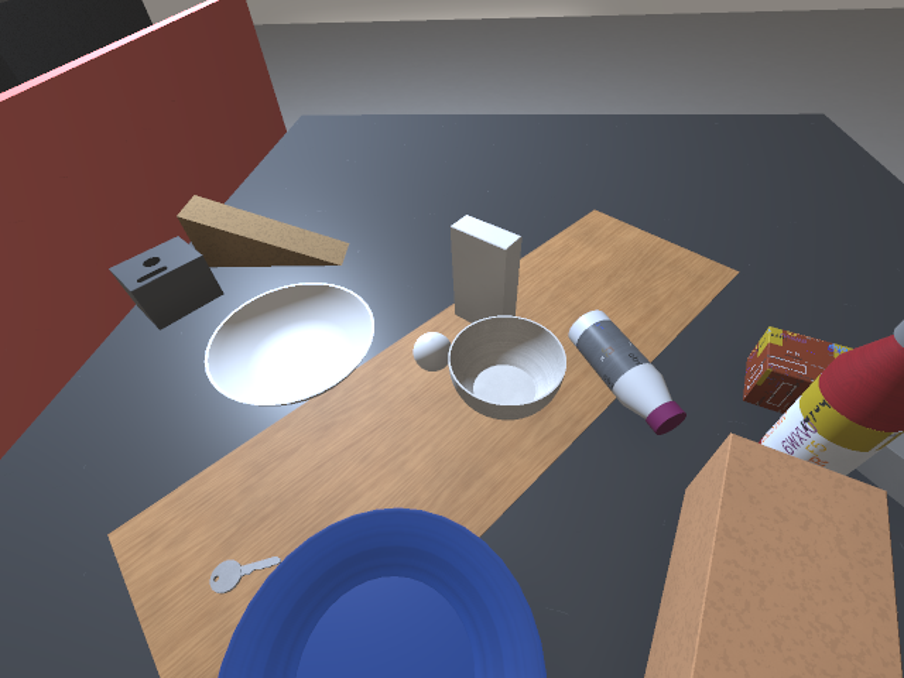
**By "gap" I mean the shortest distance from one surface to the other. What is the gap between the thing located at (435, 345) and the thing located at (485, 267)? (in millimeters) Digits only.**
50

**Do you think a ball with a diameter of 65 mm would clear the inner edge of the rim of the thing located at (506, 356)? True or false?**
true

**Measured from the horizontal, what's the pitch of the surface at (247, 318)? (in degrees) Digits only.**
53

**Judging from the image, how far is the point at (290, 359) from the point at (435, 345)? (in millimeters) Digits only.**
162

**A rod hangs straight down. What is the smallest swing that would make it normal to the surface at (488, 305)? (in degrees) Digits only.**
90

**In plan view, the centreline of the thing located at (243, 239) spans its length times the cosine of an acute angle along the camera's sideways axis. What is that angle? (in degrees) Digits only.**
2

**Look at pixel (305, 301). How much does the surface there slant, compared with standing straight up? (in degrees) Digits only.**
41

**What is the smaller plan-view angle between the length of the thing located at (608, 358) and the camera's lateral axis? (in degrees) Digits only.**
69

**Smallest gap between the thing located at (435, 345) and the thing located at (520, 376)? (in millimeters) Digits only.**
11

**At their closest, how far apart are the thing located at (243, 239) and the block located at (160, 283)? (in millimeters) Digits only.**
14

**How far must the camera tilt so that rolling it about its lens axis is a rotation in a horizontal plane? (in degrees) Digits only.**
43

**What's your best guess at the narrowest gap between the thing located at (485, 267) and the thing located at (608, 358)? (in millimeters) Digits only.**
60

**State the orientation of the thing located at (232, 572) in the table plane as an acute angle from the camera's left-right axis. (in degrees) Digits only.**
6

